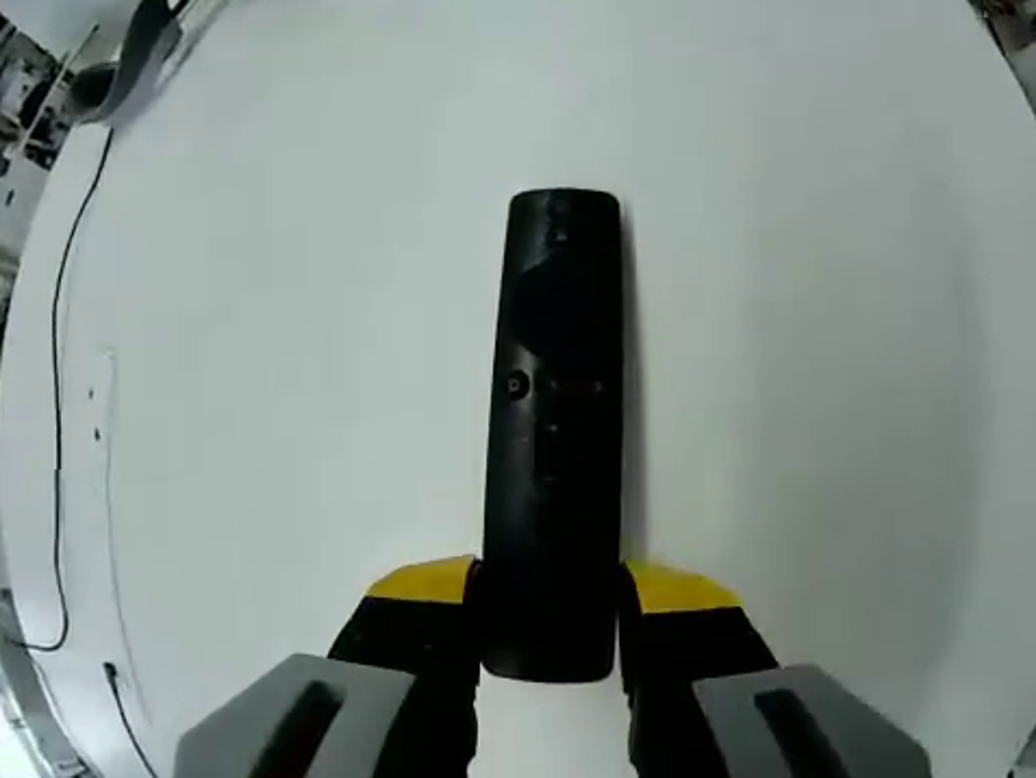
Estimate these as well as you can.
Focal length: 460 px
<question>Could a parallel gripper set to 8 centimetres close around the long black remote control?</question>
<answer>yes</answer>
